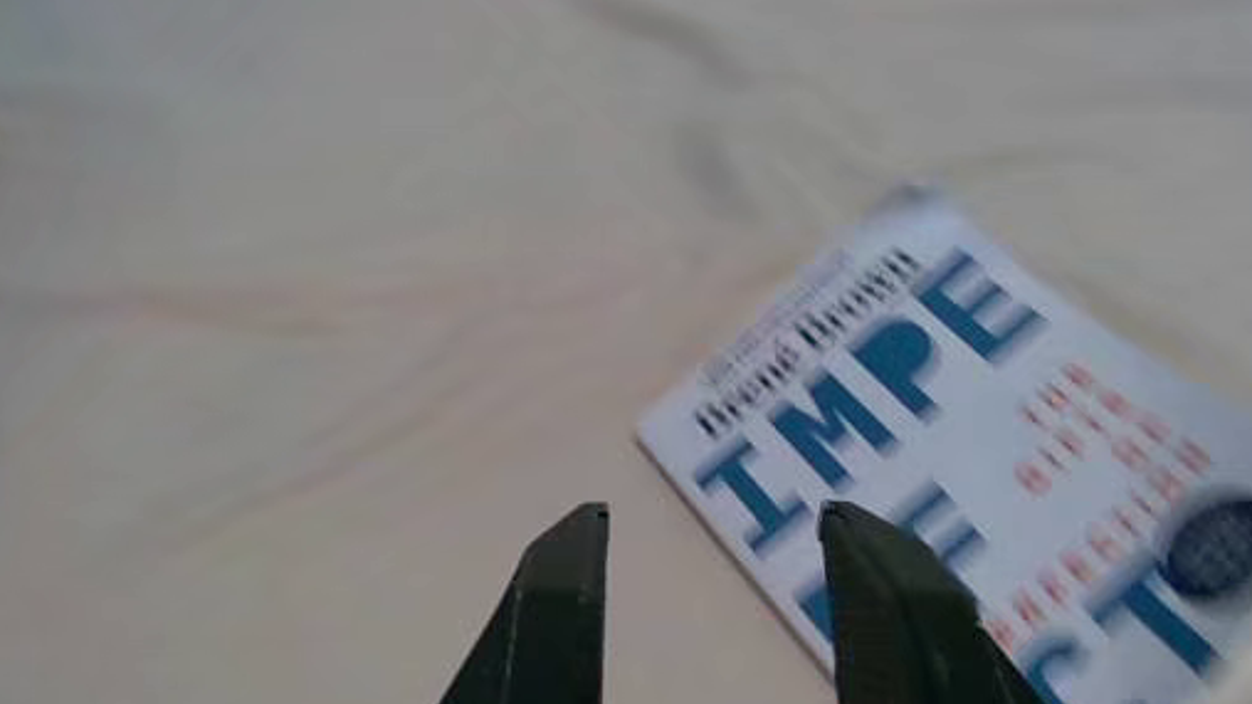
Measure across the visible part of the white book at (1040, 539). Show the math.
Actual size ≈ 18.9 cm
Opposite edges: (741, 335), (1223, 664)
Size in the image = √((1223 - 741)² + (664 - 335)²) = 584 px
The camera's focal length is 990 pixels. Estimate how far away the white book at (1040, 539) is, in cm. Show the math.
Depth = focal length × actual size / size in the image = 990 × 18.9 / 584 = 32.0 cm
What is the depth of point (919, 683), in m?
0.078
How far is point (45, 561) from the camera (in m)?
0.419
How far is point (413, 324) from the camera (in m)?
0.445
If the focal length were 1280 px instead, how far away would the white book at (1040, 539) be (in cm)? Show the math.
Depth = focal length × actual size / size in the image = 1280 × 18.9 / 584 = 41.4 cm
